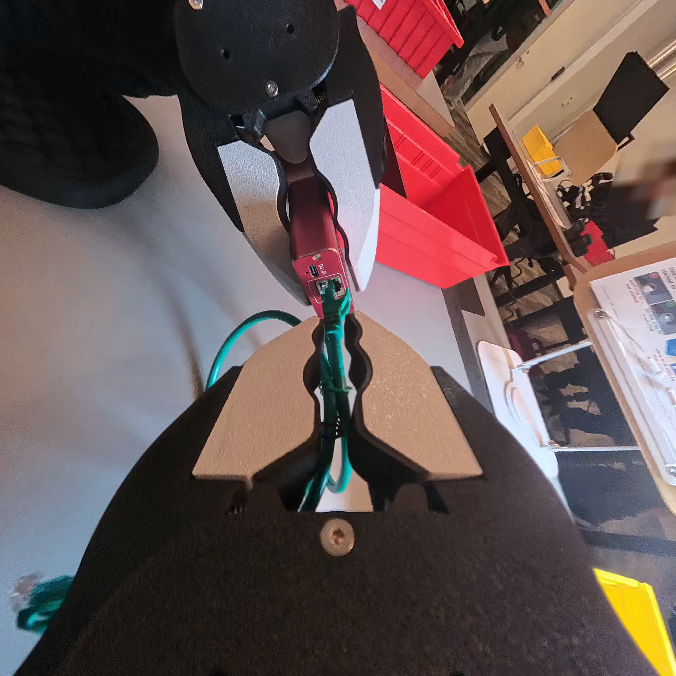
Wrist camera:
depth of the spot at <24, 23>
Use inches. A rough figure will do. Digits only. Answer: 6
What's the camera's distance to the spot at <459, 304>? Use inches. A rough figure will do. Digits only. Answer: 20
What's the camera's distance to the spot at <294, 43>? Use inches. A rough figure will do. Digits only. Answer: 5
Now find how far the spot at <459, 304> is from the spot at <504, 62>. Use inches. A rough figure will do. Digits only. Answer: 245
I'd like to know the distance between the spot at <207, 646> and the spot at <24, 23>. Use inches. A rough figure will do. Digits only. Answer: 12
